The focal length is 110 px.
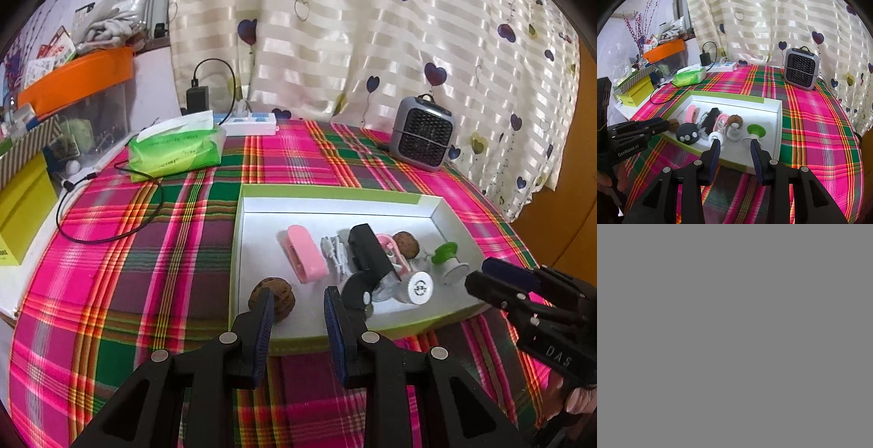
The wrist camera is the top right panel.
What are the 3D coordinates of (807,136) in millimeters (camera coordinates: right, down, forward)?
(147, 42, 175)

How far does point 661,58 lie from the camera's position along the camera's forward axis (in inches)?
15.48

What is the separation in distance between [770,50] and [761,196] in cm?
51.9

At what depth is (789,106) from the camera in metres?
0.245

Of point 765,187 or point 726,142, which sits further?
point 726,142

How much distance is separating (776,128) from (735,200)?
15.0cm

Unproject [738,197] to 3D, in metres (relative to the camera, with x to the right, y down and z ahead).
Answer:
(0.005, 0.116, 0.117)

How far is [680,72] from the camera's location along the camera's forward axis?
37.8 centimetres

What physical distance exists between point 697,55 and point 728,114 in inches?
20.72

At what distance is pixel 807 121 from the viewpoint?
20.2 cm

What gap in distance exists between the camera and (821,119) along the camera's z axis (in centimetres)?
20.1

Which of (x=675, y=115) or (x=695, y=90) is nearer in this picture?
(x=675, y=115)

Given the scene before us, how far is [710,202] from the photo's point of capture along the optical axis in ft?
0.366

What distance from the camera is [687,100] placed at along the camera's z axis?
0.279 m

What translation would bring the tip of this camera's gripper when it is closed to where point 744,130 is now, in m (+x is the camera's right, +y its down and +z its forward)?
(0.018, -0.008, 0.074)

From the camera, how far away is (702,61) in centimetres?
46.6

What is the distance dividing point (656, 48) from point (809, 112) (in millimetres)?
690

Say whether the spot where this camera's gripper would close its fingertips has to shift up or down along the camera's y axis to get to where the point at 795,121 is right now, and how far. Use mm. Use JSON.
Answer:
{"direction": "up", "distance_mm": 23}

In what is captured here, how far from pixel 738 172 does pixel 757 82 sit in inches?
11.45

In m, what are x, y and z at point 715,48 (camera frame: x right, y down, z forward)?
(-0.101, -0.356, 0.472)

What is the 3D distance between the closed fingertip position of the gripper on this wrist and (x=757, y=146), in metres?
0.035

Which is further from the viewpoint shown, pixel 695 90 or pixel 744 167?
pixel 695 90

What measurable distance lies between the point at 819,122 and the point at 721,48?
0.530 m

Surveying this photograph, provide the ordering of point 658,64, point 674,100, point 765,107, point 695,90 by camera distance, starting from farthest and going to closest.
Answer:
point 658,64, point 695,90, point 674,100, point 765,107

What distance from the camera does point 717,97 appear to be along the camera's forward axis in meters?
0.258

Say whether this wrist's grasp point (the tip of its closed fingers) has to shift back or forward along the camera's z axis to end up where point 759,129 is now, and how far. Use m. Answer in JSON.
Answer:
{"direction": "forward", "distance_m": 0.050}

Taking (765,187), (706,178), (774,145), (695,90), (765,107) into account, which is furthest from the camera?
(695,90)
